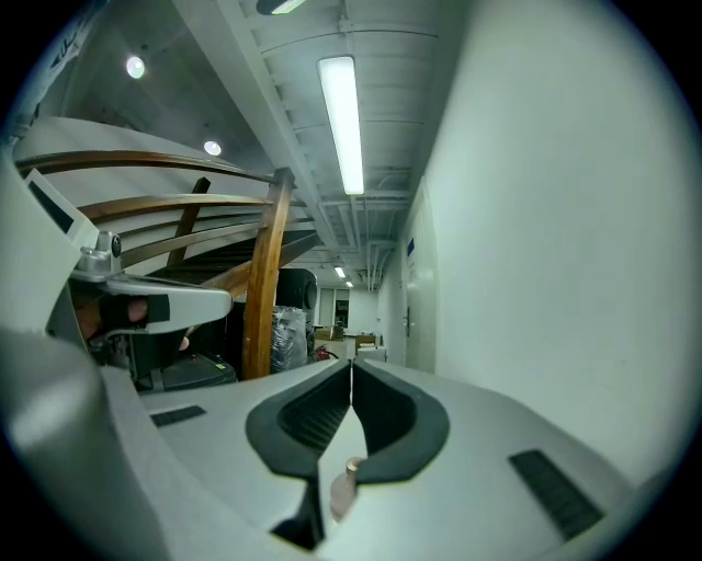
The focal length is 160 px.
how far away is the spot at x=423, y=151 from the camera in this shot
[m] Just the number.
1.0

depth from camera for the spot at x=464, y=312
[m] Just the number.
0.6

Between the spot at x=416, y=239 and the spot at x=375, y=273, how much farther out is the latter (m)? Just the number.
1.7

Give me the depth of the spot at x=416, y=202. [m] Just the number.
1.2

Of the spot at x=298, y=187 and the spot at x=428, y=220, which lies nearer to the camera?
spot at x=428, y=220

